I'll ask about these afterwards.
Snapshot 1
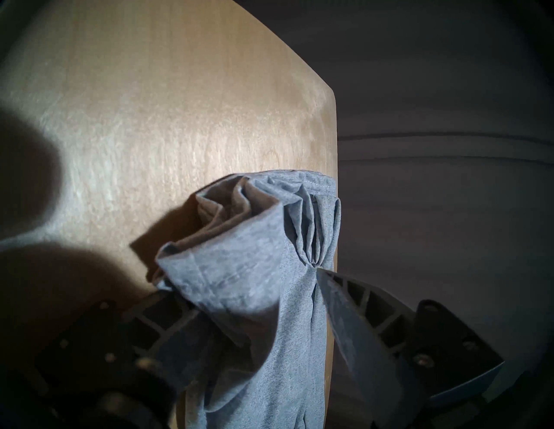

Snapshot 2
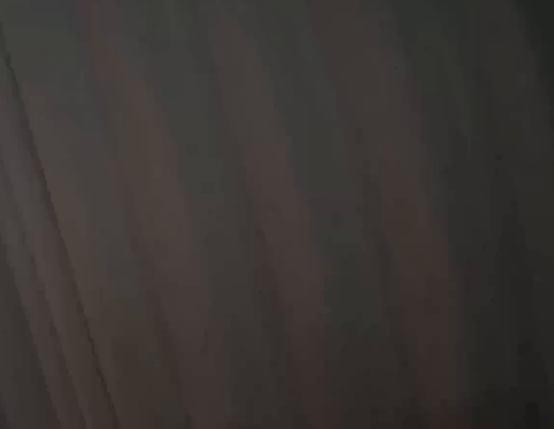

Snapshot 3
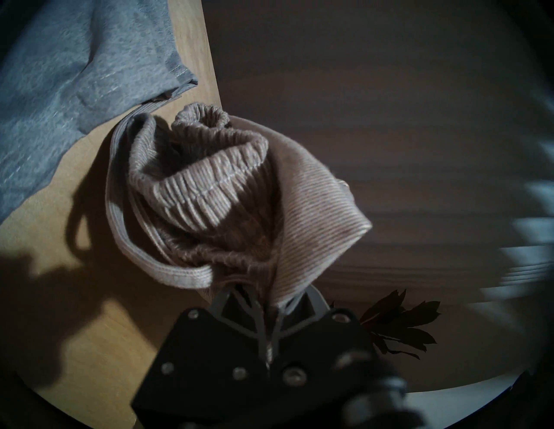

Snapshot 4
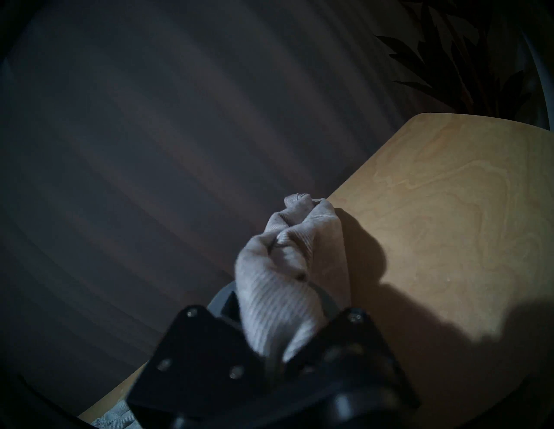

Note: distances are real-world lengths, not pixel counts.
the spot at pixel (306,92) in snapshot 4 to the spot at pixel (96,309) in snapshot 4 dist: 125.5 cm
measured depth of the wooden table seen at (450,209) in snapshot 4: 15.7 cm
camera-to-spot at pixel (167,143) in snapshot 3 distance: 12.8 cm
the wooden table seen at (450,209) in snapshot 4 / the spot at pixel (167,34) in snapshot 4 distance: 80.9 cm
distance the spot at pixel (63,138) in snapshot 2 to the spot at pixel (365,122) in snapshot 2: 64.4 cm
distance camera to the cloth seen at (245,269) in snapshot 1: 7.7 cm
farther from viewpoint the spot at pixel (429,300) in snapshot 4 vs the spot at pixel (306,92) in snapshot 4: The spot at pixel (306,92) in snapshot 4
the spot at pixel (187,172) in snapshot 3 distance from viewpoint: 9.4 cm
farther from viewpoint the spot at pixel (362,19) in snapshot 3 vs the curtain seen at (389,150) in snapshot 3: The curtain seen at (389,150) in snapshot 3
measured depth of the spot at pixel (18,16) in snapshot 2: 104.0 cm
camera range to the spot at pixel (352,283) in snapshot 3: 124.4 cm
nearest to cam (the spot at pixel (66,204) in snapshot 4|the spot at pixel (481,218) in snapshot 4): The spot at pixel (481,218) in snapshot 4
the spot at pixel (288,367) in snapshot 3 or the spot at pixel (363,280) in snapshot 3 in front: The spot at pixel (288,367) in snapshot 3
